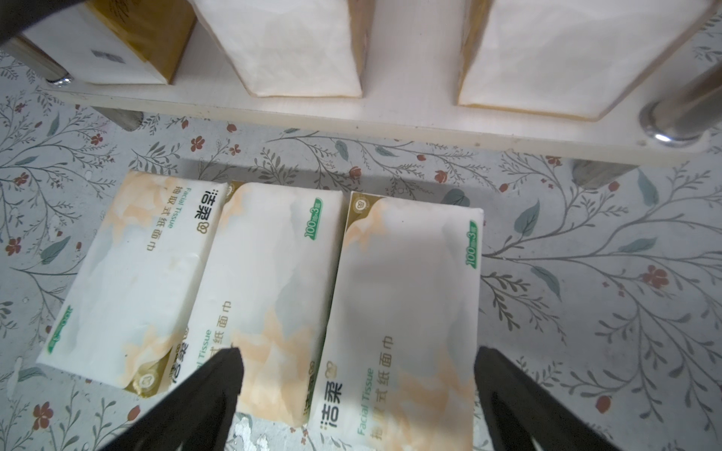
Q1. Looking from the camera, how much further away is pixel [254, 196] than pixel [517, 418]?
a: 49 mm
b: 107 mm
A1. b: 107 mm

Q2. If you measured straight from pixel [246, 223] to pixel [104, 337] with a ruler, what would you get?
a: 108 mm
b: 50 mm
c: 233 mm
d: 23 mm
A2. a: 108 mm

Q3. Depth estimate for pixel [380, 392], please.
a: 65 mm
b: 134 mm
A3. b: 134 mm

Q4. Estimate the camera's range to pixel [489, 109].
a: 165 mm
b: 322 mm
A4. a: 165 mm

